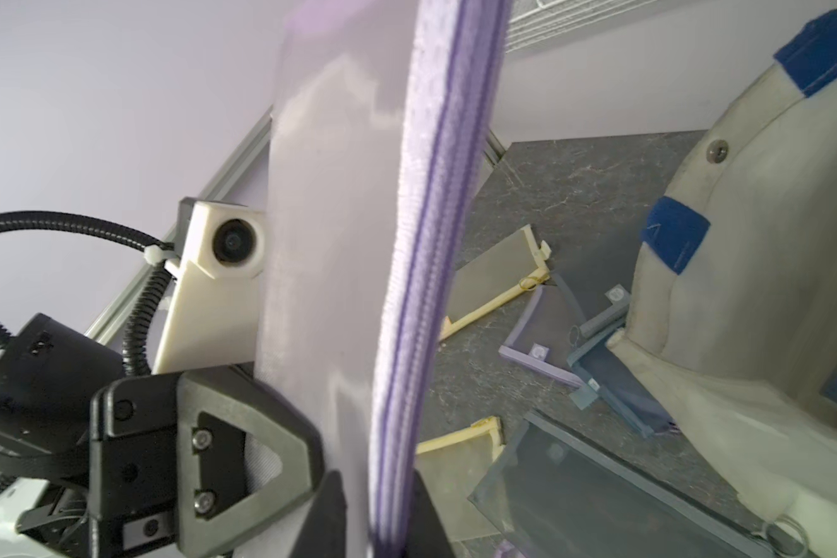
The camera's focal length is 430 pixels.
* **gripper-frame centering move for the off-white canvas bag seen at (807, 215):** 30.5 cm to the right / 2.2 cm down
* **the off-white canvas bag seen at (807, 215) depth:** 29.7 cm
